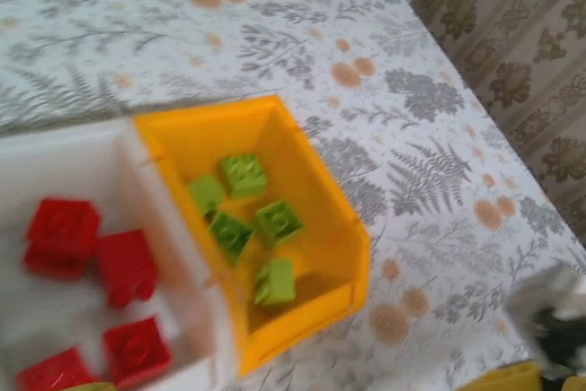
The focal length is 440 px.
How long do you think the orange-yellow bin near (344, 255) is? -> 7in.
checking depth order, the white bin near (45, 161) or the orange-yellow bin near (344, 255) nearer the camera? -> The white bin.
